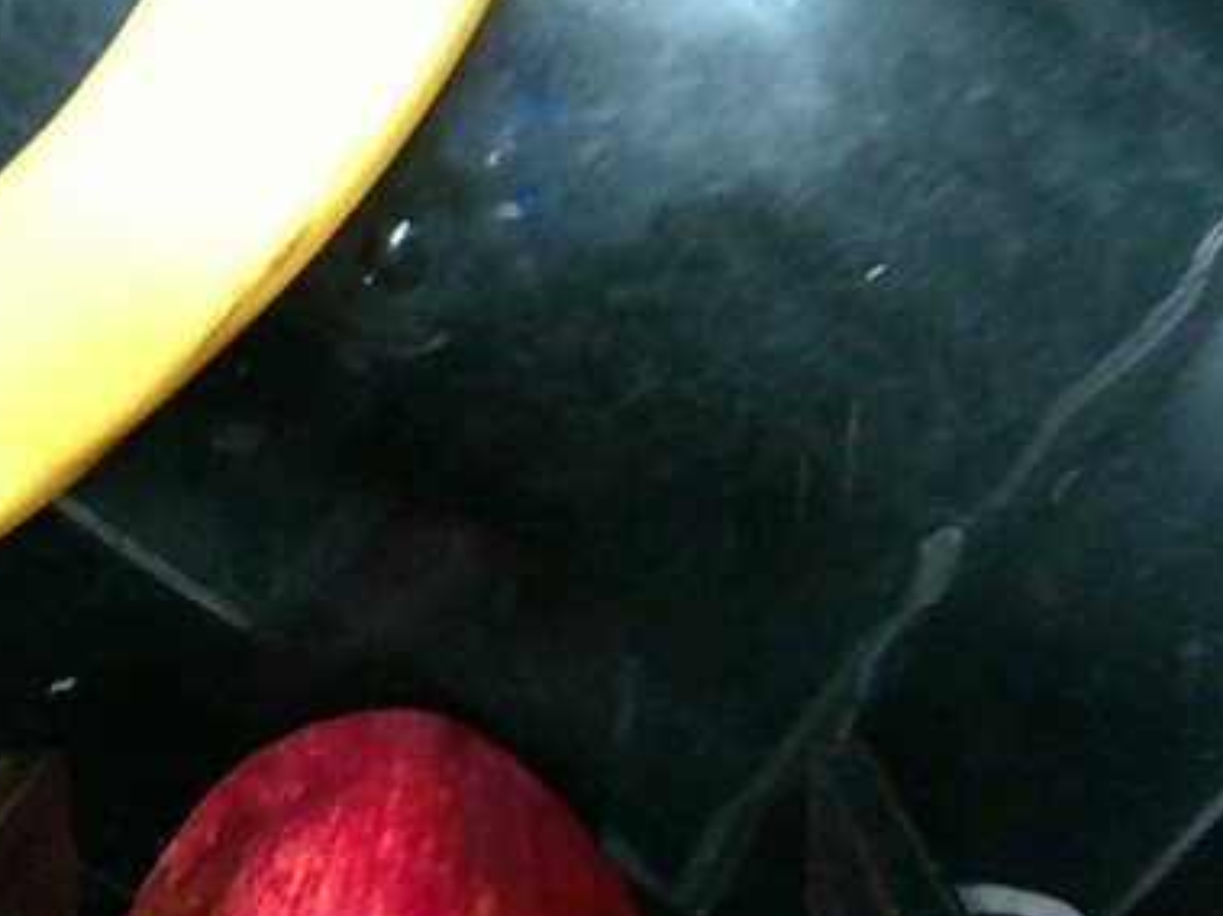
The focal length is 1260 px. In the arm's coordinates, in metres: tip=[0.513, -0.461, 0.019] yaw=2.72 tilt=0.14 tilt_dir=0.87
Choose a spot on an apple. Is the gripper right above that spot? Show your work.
Apple: at (372, 898)
Spot straight below the gripper: (447, 776)
Gap right in the image ≈ -0.005 m
Gap up in the image ≈ 0.003 m
Image right, in the arm's axes = (cos(yaw), sin(yaw)) = (cos(2.72), sin(2.72)) = (-0.912, 0.409)
Image up, in the arm's axes = (-sin(yaw), cos(yaw)) = (-0.409, -0.912)
Move = gap right × image right + gap up × image up = -0.005 × (-0.912, 0.409) + 0.003 × (-0.409, -0.912) = (0.003, -0.005) m
New position = tip + move = (0.513, -0.461) + (0.003, -0.005) = (0.516, -0.466) m
Length of the move = √(0.003² + (-0.005)²) = 0.006 m
Lined up (within 0.02 m)? 0.006 < 0.02, so yes
